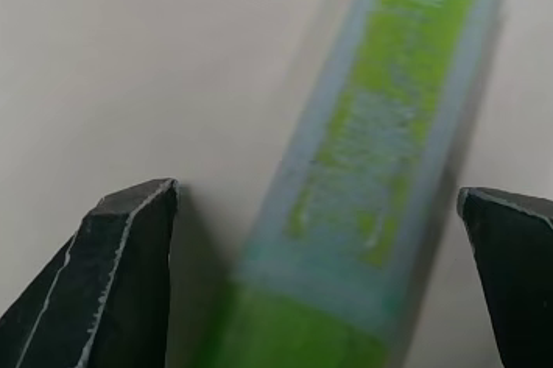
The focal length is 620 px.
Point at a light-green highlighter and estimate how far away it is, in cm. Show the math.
Pixel: (383, 119)
Edges: (273, 183), (432, 255)
Span in the image = √((432 − 273)² + (255 − 183)²) = 175 px
Real span ≈ 3.3 cm
Distance = focal length × real span ÷ span in the image = 620 × 3.3 ÷ 175 = 11.7 cm
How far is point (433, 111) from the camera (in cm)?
11.3
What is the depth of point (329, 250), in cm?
9.8
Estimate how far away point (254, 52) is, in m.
0.132
